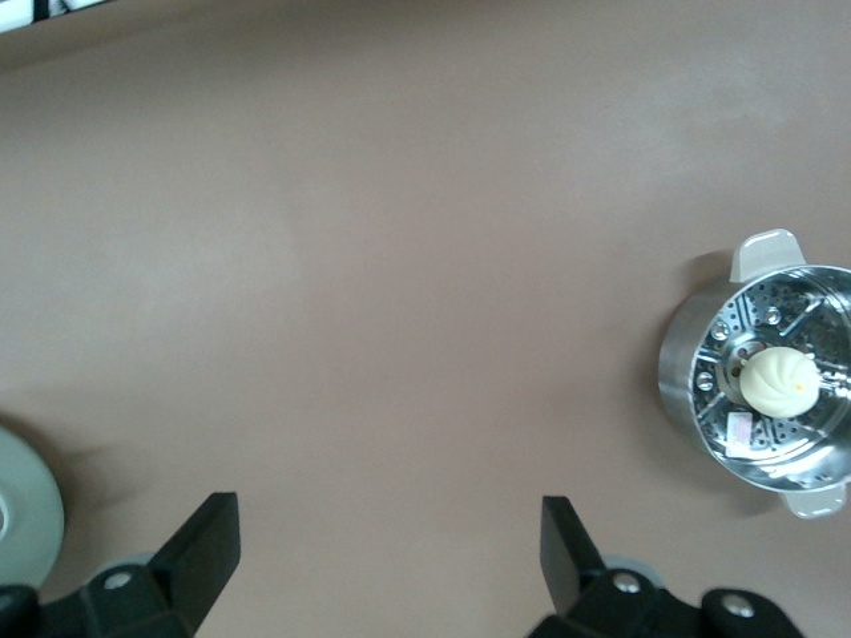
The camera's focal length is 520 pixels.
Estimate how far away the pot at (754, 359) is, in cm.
57.0
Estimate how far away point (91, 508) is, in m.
0.613
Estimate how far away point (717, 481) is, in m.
0.609
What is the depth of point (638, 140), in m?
0.569
